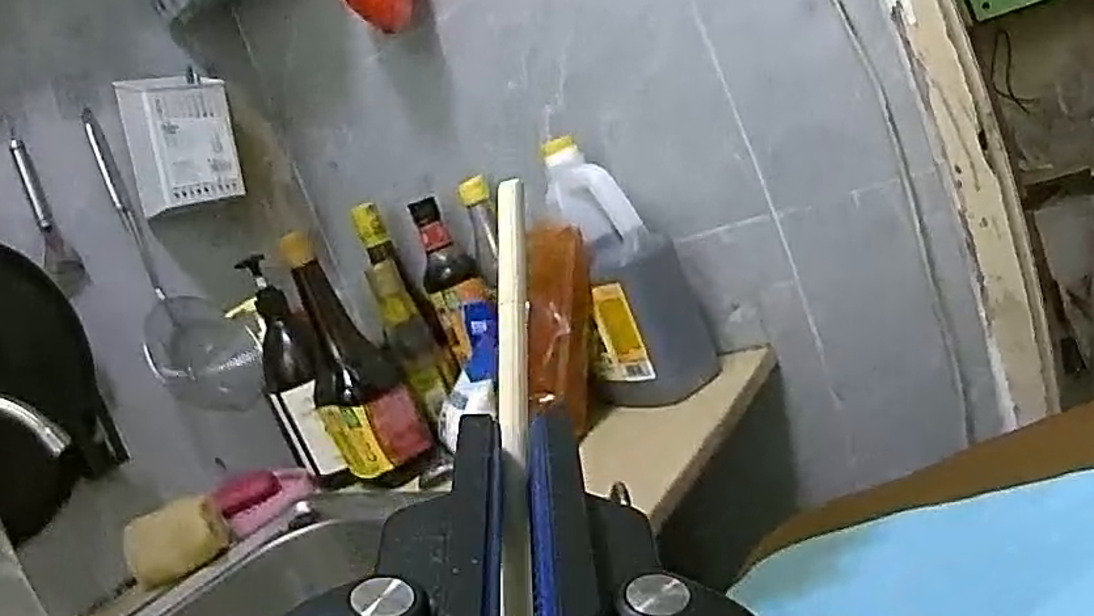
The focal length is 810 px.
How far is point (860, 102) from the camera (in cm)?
61.2
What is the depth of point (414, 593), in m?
0.077
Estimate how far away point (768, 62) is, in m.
0.645
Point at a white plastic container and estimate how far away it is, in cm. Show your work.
Location: (657, 351)
Opposite edges: (604, 170), (666, 404)
Span in the image = sqrt((666 - 604)^2 + (404 - 170)^2) = 242 px
Real span: about 21.1 cm
Distance from the camera = focal length * real span / span in the image = 810 * 21.1 / 242 = 70.6 cm
